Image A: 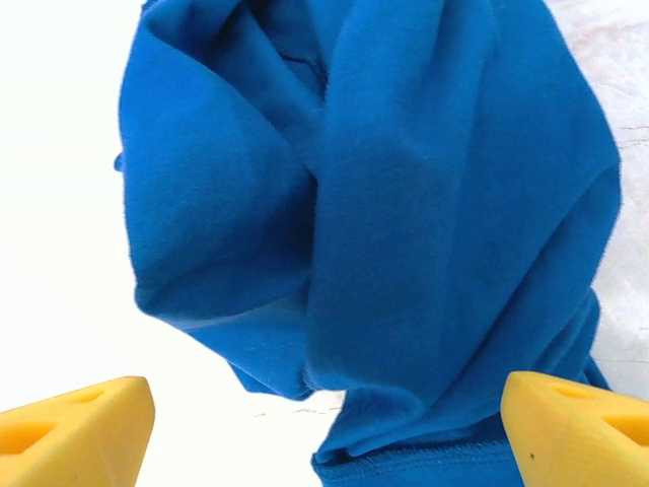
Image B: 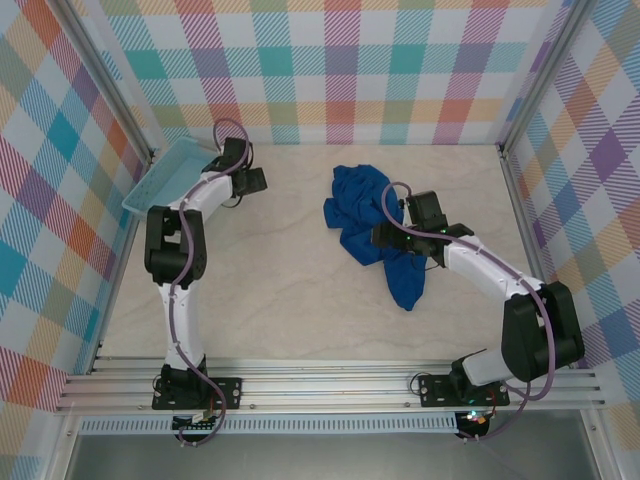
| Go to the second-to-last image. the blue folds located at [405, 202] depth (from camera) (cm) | 11 |
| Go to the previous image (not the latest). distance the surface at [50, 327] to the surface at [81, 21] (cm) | 21 |
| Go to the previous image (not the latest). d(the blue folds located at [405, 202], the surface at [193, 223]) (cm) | 6 |
